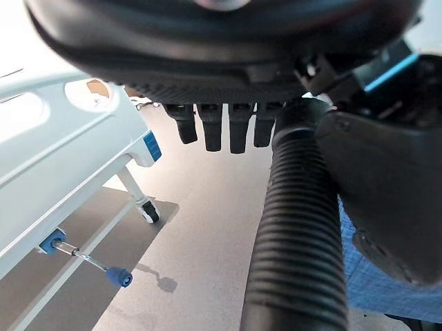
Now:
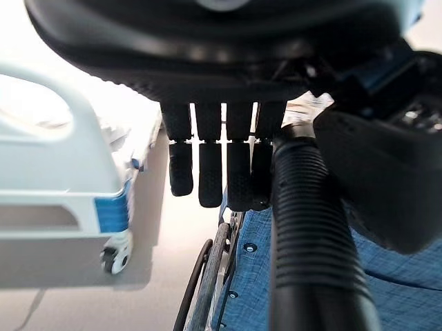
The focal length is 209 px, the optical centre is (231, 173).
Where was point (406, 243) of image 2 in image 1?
on the gripper
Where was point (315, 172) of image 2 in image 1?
on the gripper
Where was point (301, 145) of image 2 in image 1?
on the gripper
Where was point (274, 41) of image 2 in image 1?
on the gripper
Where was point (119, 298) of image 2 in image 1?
[182, 289]
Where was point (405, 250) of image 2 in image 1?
on the gripper
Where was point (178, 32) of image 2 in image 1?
on the gripper
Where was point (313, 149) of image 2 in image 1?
on the gripper
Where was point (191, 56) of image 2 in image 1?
on the gripper
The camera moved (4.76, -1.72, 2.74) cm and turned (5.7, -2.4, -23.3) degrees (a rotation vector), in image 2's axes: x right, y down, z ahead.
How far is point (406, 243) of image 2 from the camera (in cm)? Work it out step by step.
Same point in image 1: it moves with the camera, so can't triangulate
Depth ~ 6.1 cm
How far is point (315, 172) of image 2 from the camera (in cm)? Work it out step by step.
Same point in image 1: it moves with the camera, so can't triangulate
Depth ~ 6.9 cm
